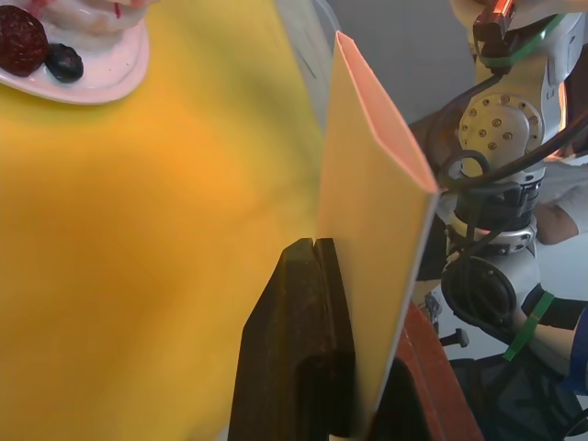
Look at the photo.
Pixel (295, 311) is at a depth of 6cm.
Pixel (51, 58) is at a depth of 13cm.
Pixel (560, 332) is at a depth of 27cm.
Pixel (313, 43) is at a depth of 46cm.
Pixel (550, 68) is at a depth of 21cm.
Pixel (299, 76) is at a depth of 37cm.
